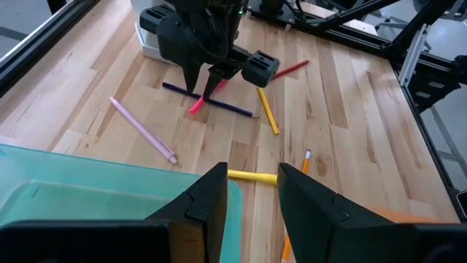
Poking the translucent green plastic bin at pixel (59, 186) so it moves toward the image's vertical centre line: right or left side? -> left
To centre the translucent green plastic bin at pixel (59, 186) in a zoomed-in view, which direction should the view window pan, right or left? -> left
